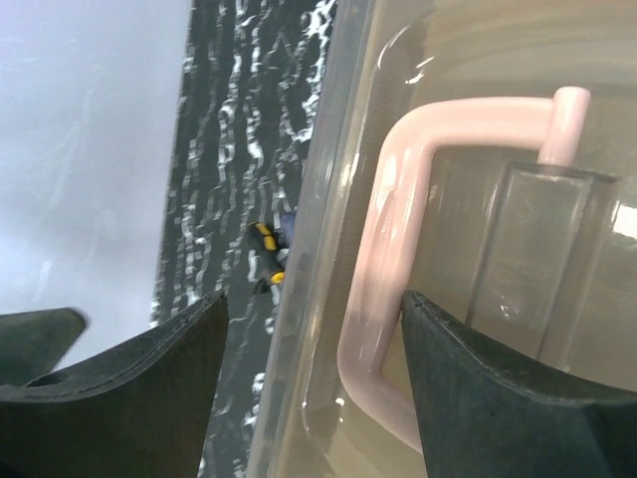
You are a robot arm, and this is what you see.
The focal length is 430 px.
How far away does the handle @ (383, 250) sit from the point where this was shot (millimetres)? The handle @ (383, 250) sits about 152 millimeters away.
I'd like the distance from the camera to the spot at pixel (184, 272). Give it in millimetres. 603 millimeters, roughly.
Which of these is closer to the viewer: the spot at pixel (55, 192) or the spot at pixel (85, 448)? The nearer one is the spot at pixel (85, 448).
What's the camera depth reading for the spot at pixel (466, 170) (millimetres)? About 135 millimeters from the camera.
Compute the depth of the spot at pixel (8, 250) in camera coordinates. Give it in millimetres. About 528 millimeters from the camera.
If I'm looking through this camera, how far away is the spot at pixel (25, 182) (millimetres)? Close to 523 millimeters.
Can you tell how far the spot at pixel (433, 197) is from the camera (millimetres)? Looks like 143 millimeters.
